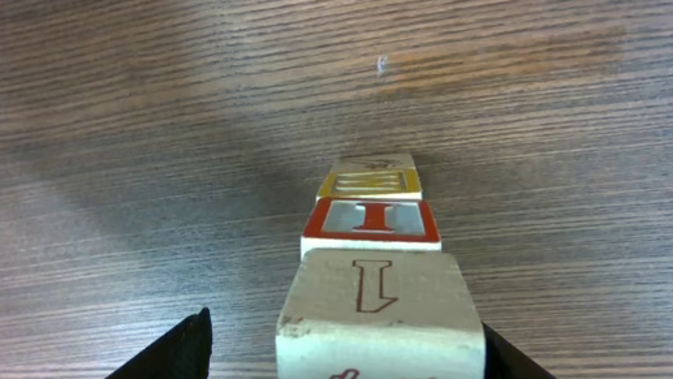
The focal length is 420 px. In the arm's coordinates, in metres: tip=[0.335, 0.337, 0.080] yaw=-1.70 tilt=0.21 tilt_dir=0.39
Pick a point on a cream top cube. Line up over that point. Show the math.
Cream top cube: at (376, 319)
Spot straight below the gripper: (356, 212)
Offset right in the image ≈ 0.009 m
Offset up in the image ≈ 0.021 m (measured parallel to the ground, though from here the point appears below the landing spot)
Image right, in the arm's axes = (cos(yaw), sin(yaw)) = (cos(-1.70), sin(-1.70)) = (-0.129, -0.992)
Image up, in the arm's axes = (-sin(yaw), cos(yaw)) = (0.992, -0.129)
Move = offset right × image right + offset up × image up = 0.009 × (-0.129, -0.992) + 0.021 × (0.992, -0.129) = (0.020, -0.012) m
Goal = tip + move = (0.335, 0.337) + (0.020, -0.012) = (0.355, 0.325) m
Length of the move = √(0.020² + (-0.012)²) = 0.023 m
Lined up already (within 0.02 m)? 0.023 ≥ 0.02, so no
